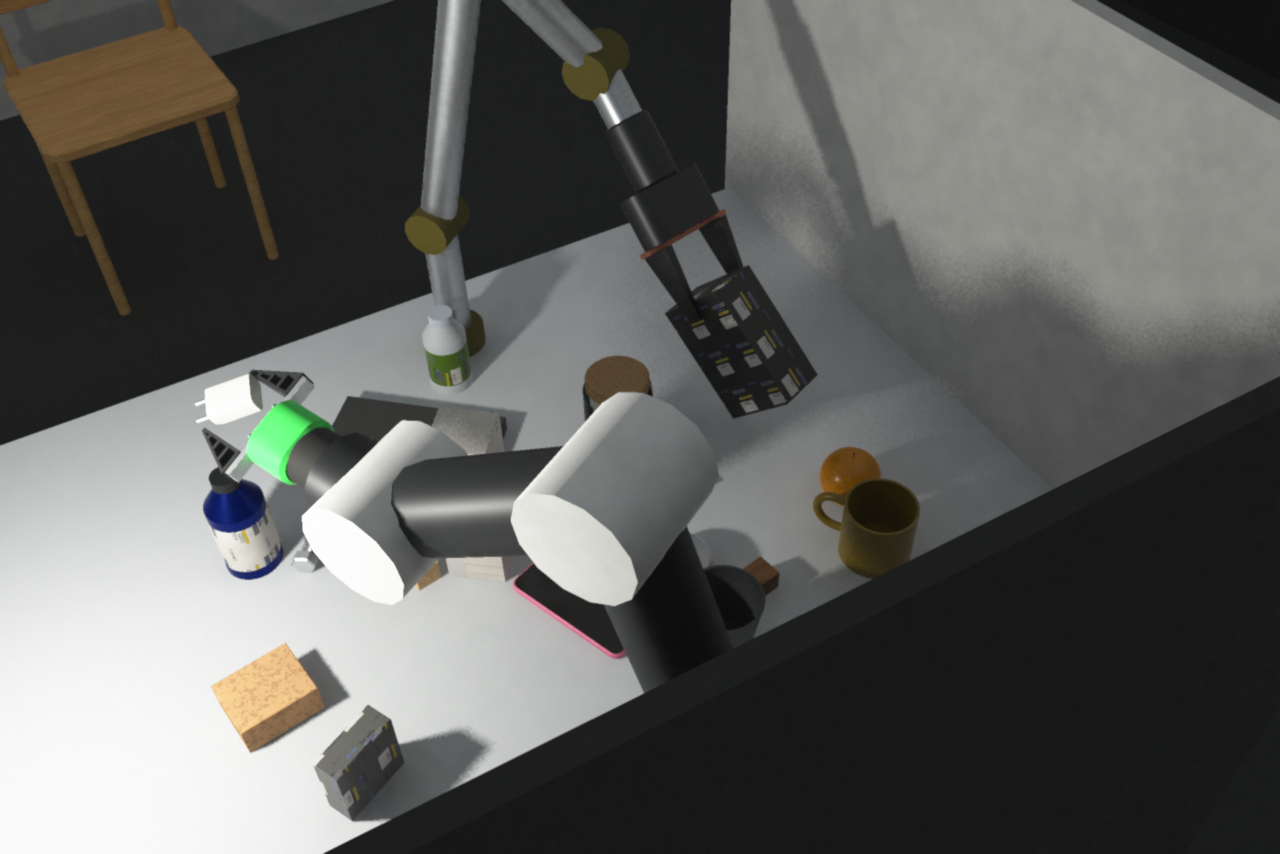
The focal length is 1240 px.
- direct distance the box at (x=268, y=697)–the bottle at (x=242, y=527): 0.6 feet
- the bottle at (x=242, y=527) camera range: 4.4 feet
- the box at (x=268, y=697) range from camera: 4.1 feet
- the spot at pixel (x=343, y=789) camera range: 3.8 feet
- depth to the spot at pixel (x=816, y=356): 5.4 feet
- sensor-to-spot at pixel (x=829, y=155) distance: 5.3 feet
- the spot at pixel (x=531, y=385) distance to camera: 5.3 feet
